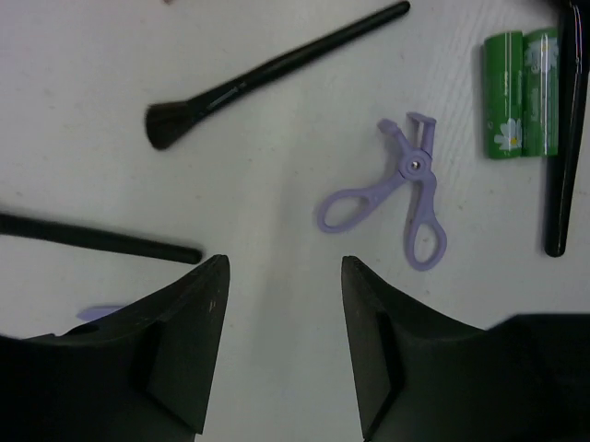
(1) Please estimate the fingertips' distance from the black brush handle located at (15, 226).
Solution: 21.6 centimetres
